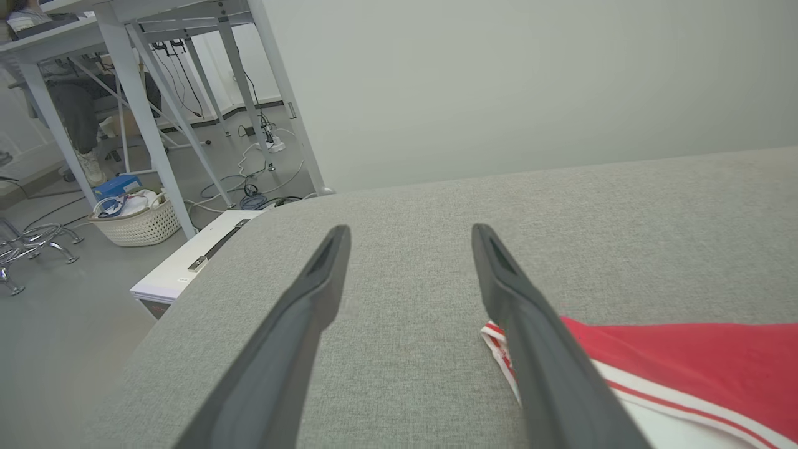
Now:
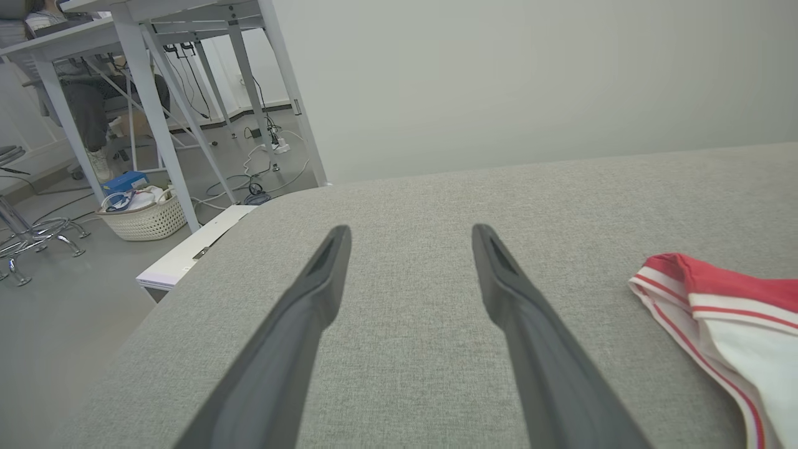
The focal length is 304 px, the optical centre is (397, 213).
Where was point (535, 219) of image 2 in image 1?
[548, 239]
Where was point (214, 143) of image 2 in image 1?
[208, 142]
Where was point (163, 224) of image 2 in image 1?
[157, 229]
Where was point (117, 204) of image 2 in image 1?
[109, 210]
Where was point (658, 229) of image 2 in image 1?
[679, 250]
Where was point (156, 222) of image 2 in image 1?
[150, 228]
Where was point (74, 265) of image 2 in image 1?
[68, 272]
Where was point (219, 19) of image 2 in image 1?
[209, 16]
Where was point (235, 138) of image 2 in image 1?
[229, 136]
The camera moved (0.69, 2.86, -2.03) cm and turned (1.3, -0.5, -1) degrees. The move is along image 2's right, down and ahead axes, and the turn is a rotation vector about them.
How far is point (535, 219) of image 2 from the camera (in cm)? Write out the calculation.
Same point in image 1: (548, 239)
Lens distortion: small
Corrected for the turn = (548, 239) rotated by (-1.3, 0.5, 1) degrees = (551, 249)
Parallax in y = 249 - 219 = 30 px
Pixels from centre = 249 - 213 = 36 px
Depth = (focal length × move down - pixels from centre × move ahead) / parallax = (304 × 2.86 - 36 × (-2.03)) / 30 = (869.44 - (-73.08)) / 30 = 942.52 / 30 = 31.4 cm
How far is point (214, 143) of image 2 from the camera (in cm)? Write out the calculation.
Same point in image 1: (208, 142)
Lens distortion: small
Corrected for the turn = (208, 142) rotated by (-1.3, 0.5, 1) degrees = (214, 146)
Parallax in y = 146 - 143 = 3 px, too small to triangulate
Depth ≈ 235.1 cm
